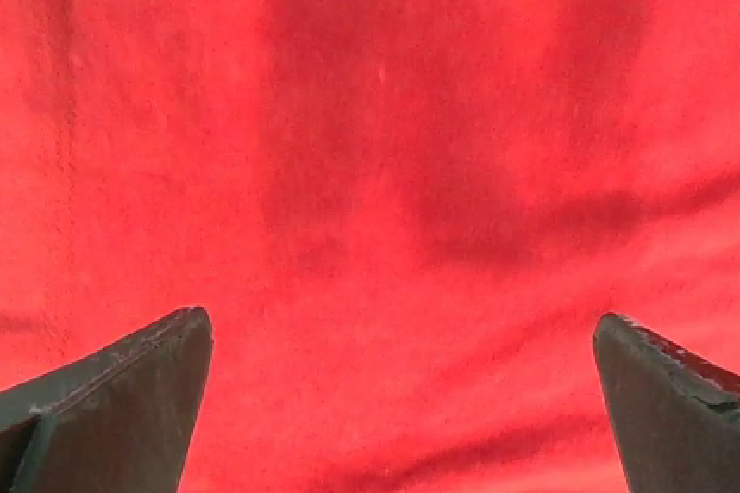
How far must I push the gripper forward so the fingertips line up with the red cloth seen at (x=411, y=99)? 5.1 centimeters
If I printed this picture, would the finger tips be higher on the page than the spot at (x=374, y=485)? yes
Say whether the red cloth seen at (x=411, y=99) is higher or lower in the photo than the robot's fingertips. higher
